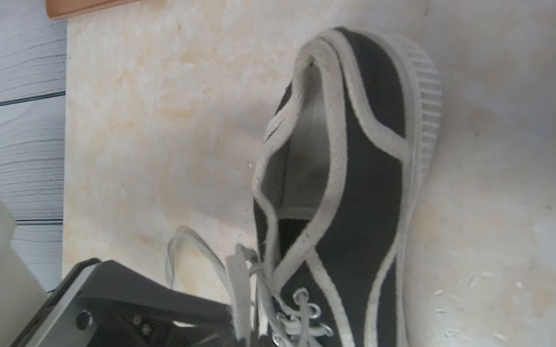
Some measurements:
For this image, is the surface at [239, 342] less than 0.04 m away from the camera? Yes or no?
no
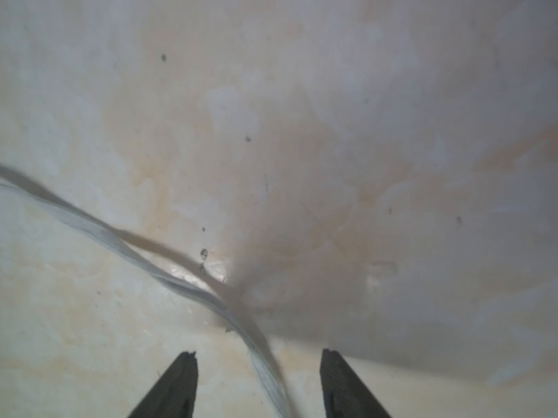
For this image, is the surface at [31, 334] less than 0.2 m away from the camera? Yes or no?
yes
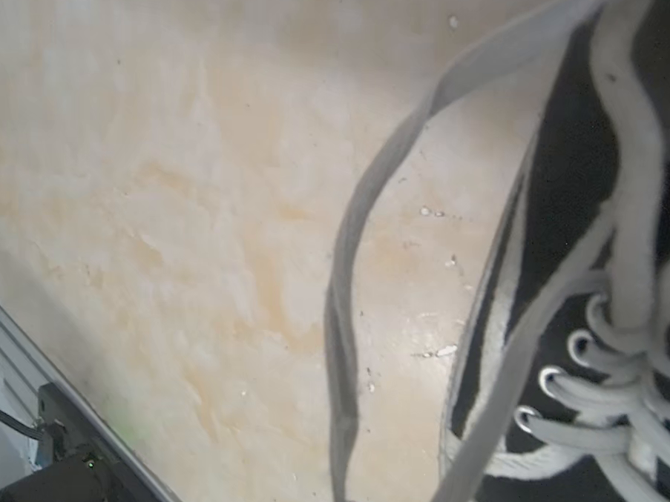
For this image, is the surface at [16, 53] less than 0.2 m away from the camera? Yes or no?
no
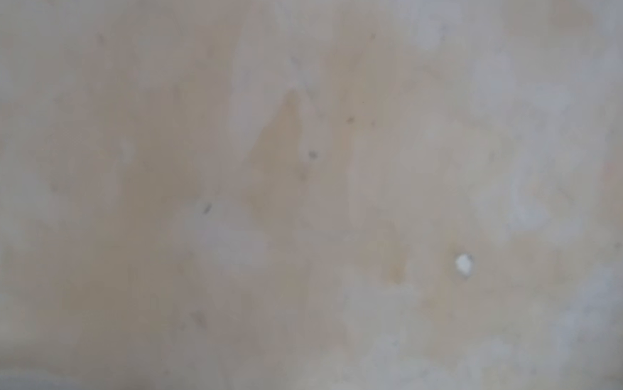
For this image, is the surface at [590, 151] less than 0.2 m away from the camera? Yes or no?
yes
